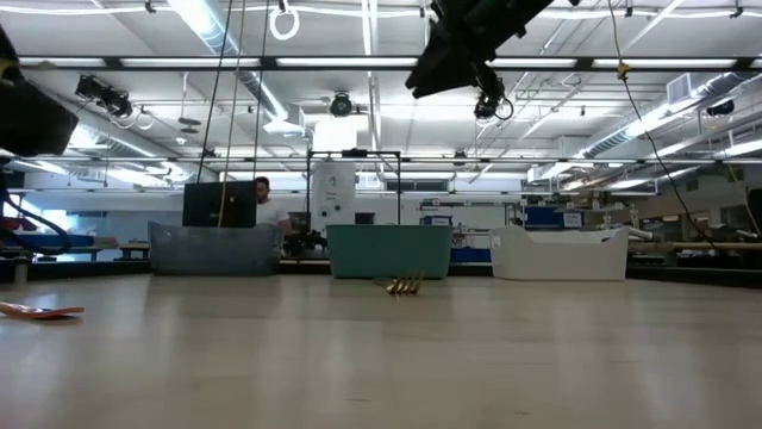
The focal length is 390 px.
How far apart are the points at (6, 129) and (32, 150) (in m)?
0.024
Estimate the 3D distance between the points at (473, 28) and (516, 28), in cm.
5.2
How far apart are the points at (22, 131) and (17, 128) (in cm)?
0.4
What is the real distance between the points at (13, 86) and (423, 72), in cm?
37.3
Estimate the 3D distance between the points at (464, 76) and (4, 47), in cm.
41.7
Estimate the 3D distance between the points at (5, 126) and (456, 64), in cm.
43.6
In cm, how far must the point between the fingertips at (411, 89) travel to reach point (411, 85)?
1.6
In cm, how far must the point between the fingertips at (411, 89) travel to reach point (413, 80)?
1.9
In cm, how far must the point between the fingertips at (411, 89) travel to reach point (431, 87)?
2.6
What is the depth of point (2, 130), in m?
0.272
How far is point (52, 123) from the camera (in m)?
0.209
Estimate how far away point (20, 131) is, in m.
0.272
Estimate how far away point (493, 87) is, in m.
0.505
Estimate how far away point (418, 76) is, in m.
0.469
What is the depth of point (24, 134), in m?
0.275
